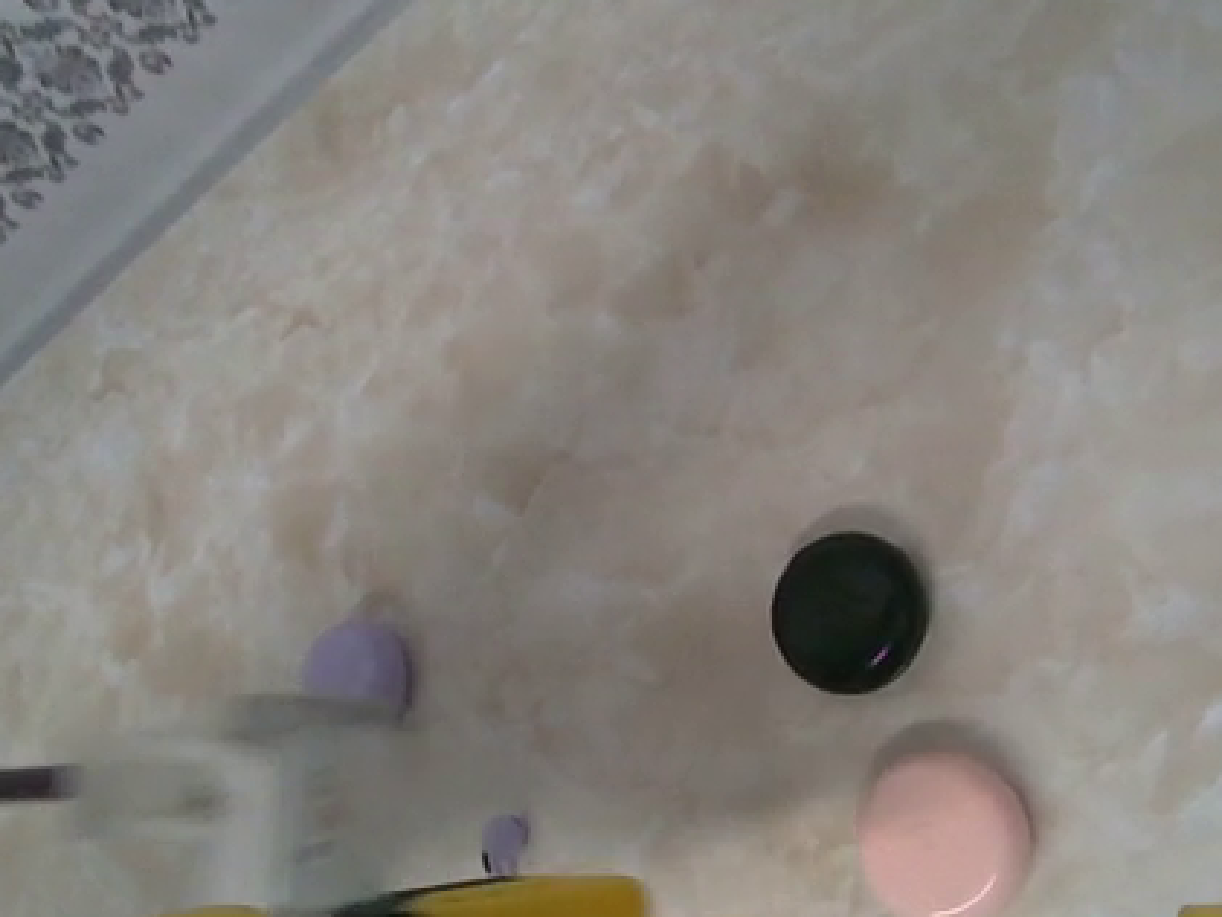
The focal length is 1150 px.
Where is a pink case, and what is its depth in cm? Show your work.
Position in the image: (947, 837)
Edge pixels: (861, 850), (1031, 827)
Apparent size = √((1031 - 861)² + (850 - 827)²) = 172 px
Actual size ≈ 4.8 cm
Distance from the camera = focal length × actual size / apparent size = 1150 × 4.8 / 172 = 32.1 cm
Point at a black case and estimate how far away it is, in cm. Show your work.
Position in the image: (849, 610)
Edge pixels: (813, 687), (885, 541)
Apparent size = √((885 - 813)² + (687 - 541)²) = 163 px
Actual size ≈ 4.9 cm
Distance from the camera = focal length × actual size / apparent size = 1150 × 4.9 / 163 = 34.6 cm
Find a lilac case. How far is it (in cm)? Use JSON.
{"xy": [358, 665], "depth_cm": 44.8}
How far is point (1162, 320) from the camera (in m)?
0.322
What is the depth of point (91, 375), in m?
0.627
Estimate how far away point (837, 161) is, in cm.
38.9
